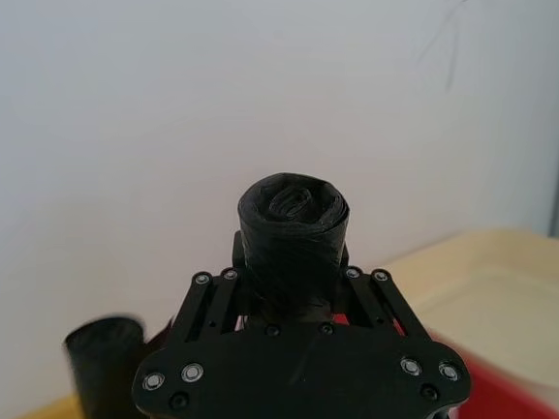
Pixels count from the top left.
Not the pixel distance, the real one: how far is the surface at (513, 7) from the garbage bag @ (293, 230), in m?
approx 0.707 m
distance from camera to the surface at (64, 131), in m?
Looks like 0.312 m.
Is the surface at (528, 202) or is the garbage bag @ (293, 230) the farther one from the camera?
My answer is the surface at (528, 202).
distance camera the surface at (513, 7)
I need it in m.
The camera is 0.619 m from the surface at (513, 7).
